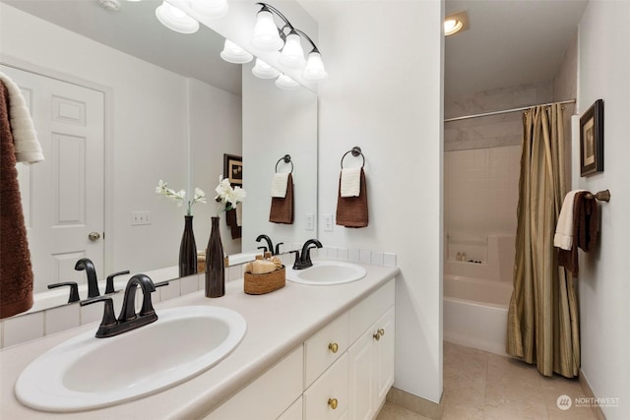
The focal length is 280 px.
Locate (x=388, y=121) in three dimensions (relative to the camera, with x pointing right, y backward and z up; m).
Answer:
(0.44, -1.70, 0.54)

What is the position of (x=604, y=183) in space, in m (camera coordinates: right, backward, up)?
(1.56, -1.50, 0.14)

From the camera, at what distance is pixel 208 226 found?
124 centimetres

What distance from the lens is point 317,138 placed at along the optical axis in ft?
6.42

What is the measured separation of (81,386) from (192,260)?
0.56 metres

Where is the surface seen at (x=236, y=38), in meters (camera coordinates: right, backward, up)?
(-0.40, -1.44, 0.88)

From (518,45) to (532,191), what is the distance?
3.88 feet

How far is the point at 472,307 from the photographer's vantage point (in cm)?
232

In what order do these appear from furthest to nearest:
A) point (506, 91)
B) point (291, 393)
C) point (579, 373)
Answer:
point (506, 91) → point (579, 373) → point (291, 393)

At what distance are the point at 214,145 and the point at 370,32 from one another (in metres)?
1.24

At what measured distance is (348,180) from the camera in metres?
1.75

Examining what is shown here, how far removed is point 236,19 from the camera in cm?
142

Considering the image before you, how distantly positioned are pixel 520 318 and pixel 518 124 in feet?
6.42

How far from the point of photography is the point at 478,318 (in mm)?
2299

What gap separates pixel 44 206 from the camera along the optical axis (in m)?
0.82

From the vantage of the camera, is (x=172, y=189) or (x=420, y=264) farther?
(x=420, y=264)

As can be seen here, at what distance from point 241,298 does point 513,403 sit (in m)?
1.82

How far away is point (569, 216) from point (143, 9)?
240 cm

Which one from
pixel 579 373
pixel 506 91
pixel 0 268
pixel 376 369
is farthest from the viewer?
pixel 506 91

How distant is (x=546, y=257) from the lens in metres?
1.98

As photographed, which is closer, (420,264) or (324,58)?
(420,264)

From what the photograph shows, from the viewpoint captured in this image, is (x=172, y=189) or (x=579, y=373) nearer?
(x=172, y=189)

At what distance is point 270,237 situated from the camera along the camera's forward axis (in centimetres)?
173
